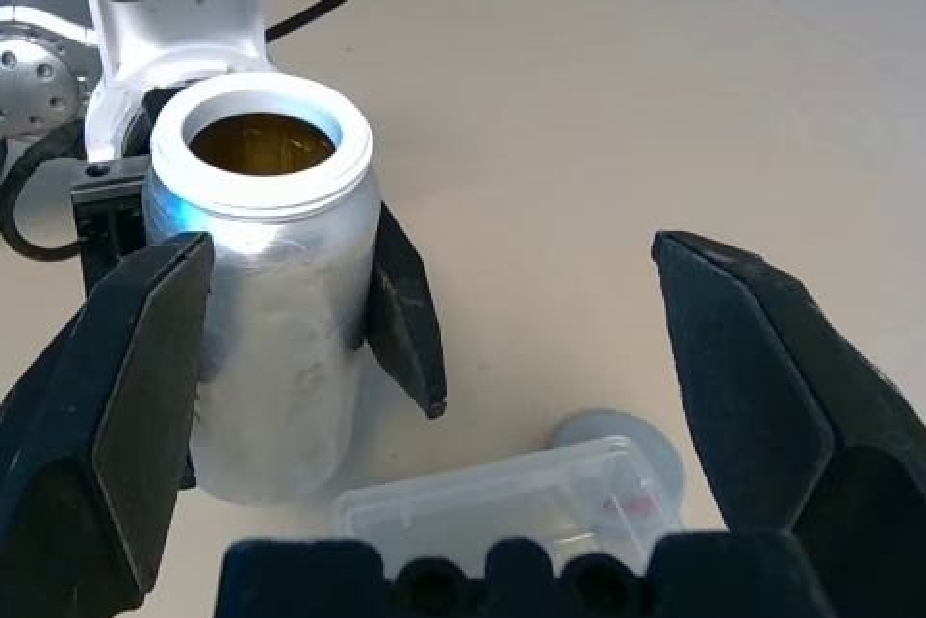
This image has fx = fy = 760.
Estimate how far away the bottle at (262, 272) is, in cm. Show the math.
Actual span ≈ 11.1 cm
Opposite edges: (262, 74), (262, 503)
Span in the image = 503 - 74 = 429 px
Depth = focal length · actual span / span in the image = 760 · 11.1 / 429 = 19.7 cm
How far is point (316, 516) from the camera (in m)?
0.28
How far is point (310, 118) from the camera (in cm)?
17.6
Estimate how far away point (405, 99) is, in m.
0.52
